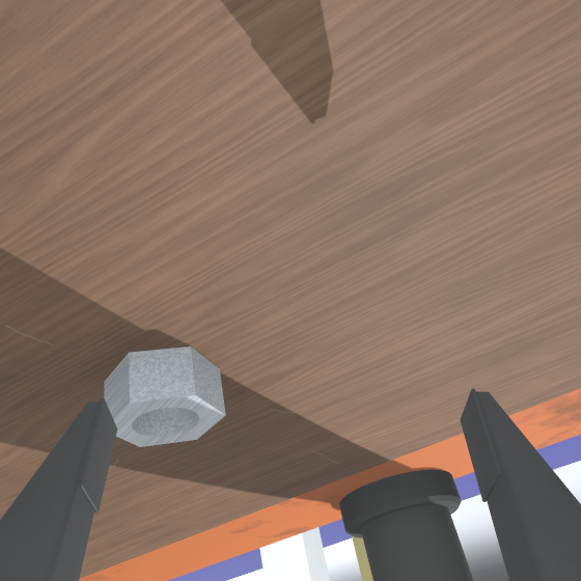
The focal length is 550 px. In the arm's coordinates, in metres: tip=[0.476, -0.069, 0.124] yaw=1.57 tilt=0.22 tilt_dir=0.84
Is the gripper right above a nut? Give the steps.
Nut: at (164, 388)
Where the gripper would land: (255, 248)
Gap right in the picture ≈ -0.038 m
Gap up in the picture ≈ -0.047 m
Picture right, in the arm's axes = (cos(yaw), sin(yaw)) = (cos(1.57), sin(1.57)) = (0.001, 1.000)
Picture up, in the arm's axes = (-sin(yaw), cos(yaw)) = (-1.000, 0.001)
Move = gap right × picture right + gap up × picture up = -0.038 × (0.001, 1.000) + (-0.047) × (-1.000, 0.001) = (0.047, -0.038) m
New position = tip + move = (0.476, -0.069) + (0.047, -0.038) = (0.523, -0.107) m
Distance to move = √(0.047² + (-0.038)²) = 0.060 m
Lined up (within 0.02 m)? 0.060 ≥ 0.02, so no
